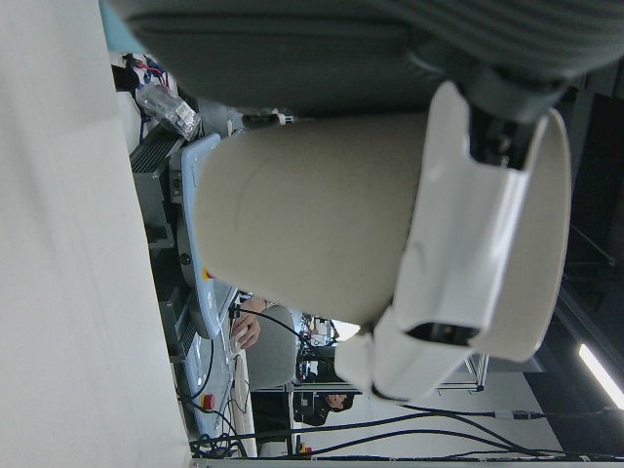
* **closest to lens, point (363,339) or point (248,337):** Point (363,339).
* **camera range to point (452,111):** 0.076 m.
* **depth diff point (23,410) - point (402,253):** 0.207 m.
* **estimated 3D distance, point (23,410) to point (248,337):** 0.967 m.
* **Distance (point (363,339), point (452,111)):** 0.063 m.
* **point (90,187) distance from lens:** 0.394 m.
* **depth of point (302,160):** 0.113 m.
